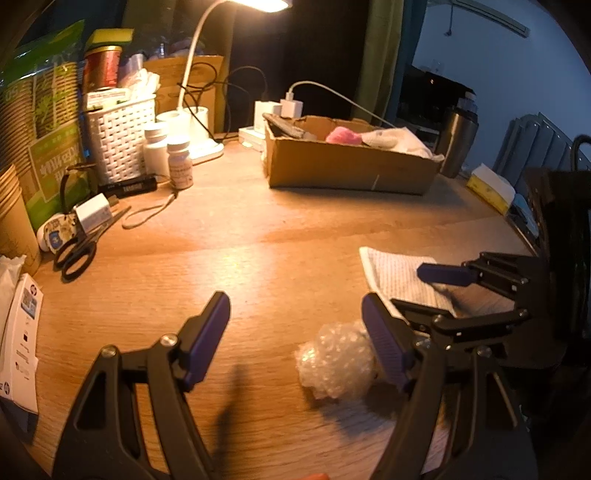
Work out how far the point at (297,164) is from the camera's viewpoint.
about 10.2 inches
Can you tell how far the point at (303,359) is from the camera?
about 4.3 inches
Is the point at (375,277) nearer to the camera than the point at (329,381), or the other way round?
the point at (329,381)
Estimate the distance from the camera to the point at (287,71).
about 28.8 inches
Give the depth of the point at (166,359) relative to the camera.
about 2.5 inches
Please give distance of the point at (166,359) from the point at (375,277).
about 6.7 inches
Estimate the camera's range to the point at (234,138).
about 16.2 inches
